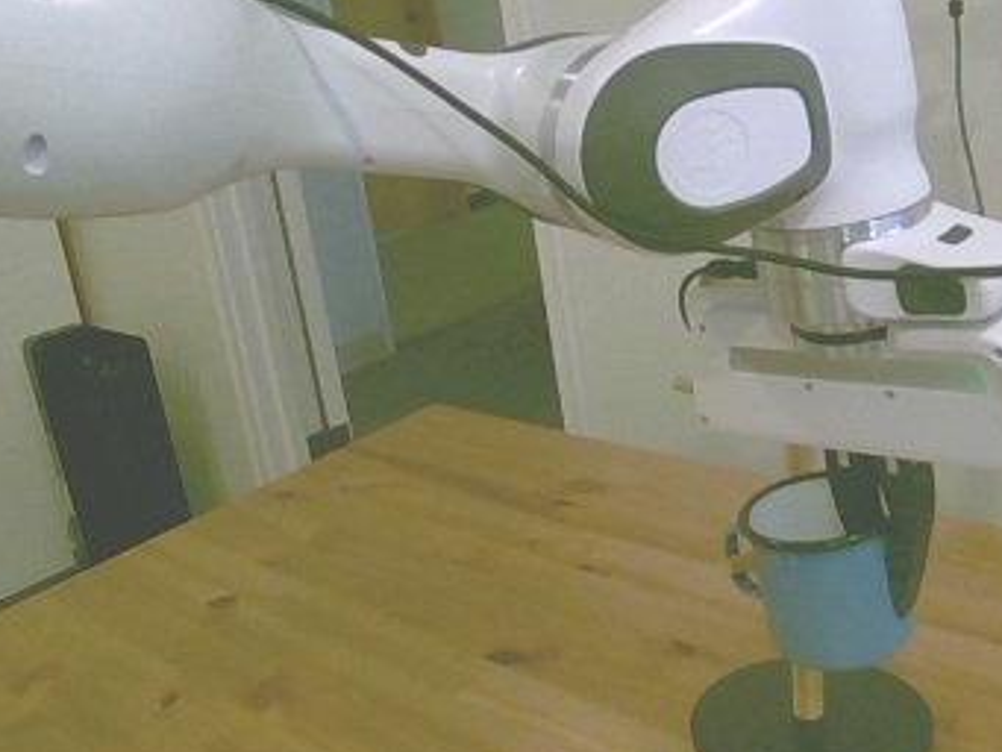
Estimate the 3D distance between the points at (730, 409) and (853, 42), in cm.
21.5
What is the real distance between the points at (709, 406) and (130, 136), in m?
0.34
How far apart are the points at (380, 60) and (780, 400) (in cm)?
25.9
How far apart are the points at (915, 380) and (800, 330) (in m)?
0.06
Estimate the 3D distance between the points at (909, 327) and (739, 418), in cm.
12.9
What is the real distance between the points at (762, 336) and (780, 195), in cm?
12.7
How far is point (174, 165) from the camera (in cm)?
39.9
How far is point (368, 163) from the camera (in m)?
0.53
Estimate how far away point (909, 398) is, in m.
0.54
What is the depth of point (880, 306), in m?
0.51
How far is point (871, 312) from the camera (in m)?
0.51
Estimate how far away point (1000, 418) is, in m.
0.51
